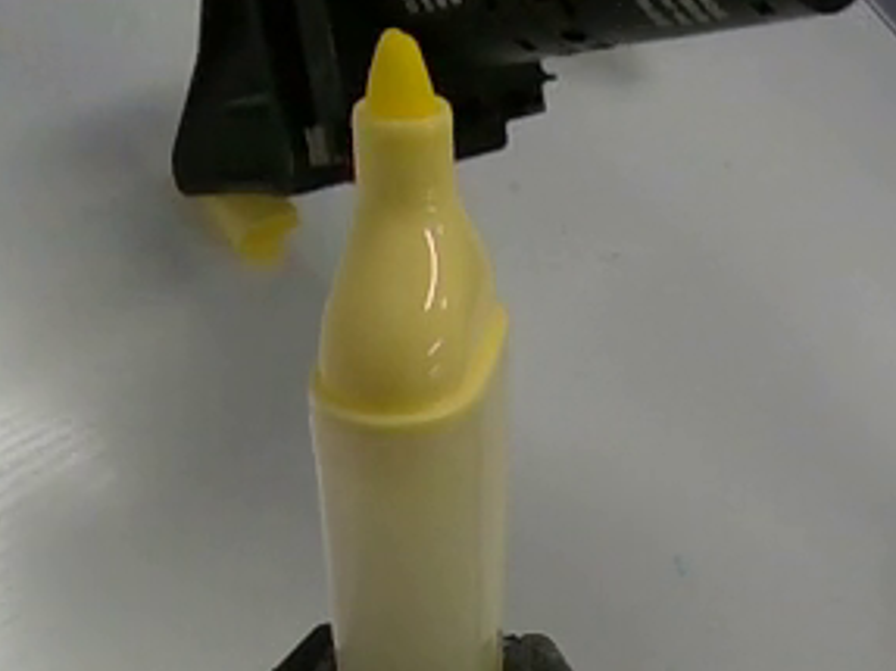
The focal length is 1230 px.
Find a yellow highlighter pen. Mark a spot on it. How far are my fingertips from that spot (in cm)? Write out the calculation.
Where the fingertips would meet: pixel (432, 653), depth ≈ 14.9 cm
Yellow highlighter pen: pixel (410, 504), depth ≈ 9.8 cm
Ahead = object depth - fingertip depth = 9.8 - 14.9 = -5.1 cm
Right of the fingertips ≈ 0.0 cm
Down from the fingertips ≈ -1.8 cm
Total distance = √(ahead² + right² + down²) = √((-5.1)² + 0.0² + (-1.8)²) = 5.4 cm
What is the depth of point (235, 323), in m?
0.357
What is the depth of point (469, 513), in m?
0.101
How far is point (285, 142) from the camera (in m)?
0.299
